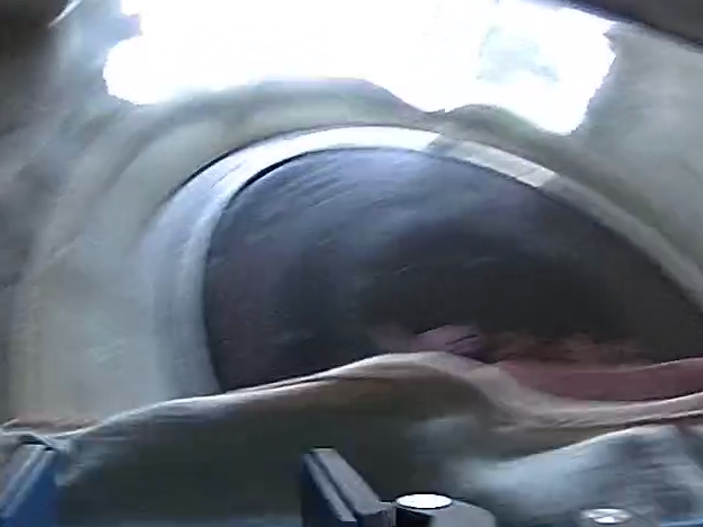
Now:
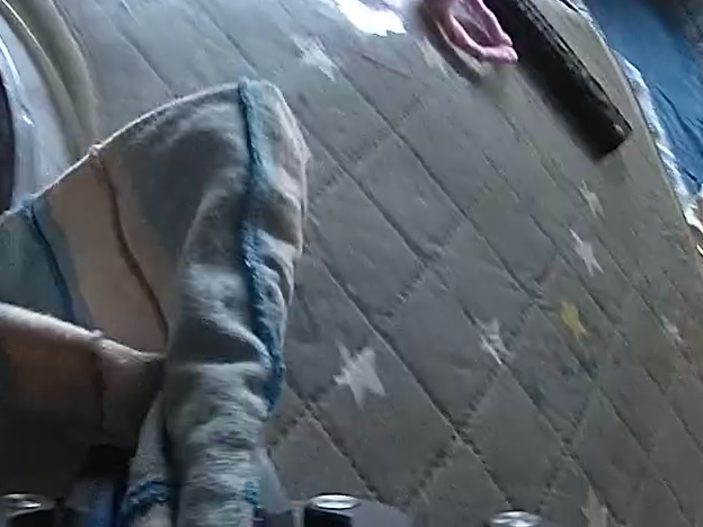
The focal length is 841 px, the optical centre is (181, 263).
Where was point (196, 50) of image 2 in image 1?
out of view
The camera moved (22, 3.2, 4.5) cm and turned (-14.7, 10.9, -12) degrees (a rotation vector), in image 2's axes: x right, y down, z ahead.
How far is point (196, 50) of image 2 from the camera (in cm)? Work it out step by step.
Match in image 1: out of view, so can't triangulate
Estimated depth ≈ 35.5 cm
